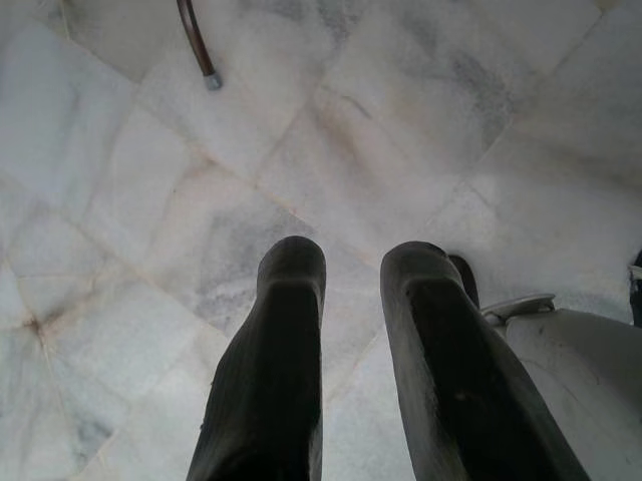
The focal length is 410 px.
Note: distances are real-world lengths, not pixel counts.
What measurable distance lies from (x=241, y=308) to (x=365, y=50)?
1.488ft

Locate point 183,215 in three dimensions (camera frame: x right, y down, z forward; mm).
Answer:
(-235, -36, 686)

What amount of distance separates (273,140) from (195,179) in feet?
0.487

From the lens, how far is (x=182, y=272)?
2.280ft

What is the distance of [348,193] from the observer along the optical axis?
63.6cm

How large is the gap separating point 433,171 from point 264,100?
0.287 m

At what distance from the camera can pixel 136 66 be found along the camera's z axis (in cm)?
68.2

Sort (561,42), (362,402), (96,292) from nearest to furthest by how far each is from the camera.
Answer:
(561,42)
(362,402)
(96,292)

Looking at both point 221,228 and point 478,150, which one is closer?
point 478,150

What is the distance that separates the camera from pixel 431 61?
0.598m

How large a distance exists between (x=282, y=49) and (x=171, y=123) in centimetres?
22.0

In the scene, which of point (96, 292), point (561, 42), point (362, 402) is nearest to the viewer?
point (561, 42)

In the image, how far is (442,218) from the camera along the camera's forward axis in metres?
0.616

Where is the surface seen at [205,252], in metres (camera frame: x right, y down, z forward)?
(-0.198, 0.024, 0.685)

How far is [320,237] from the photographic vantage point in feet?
2.131

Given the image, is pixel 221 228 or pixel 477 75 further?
pixel 221 228

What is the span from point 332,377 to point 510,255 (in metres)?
0.340

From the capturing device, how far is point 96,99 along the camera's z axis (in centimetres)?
70.2

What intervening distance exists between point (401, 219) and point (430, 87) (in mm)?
200

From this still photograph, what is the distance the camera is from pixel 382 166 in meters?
0.622

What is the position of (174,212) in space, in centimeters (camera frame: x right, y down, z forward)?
(-25.1, -4.2, 68.9)

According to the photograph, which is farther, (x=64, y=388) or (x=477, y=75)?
(x=64, y=388)

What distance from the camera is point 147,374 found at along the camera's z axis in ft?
2.369
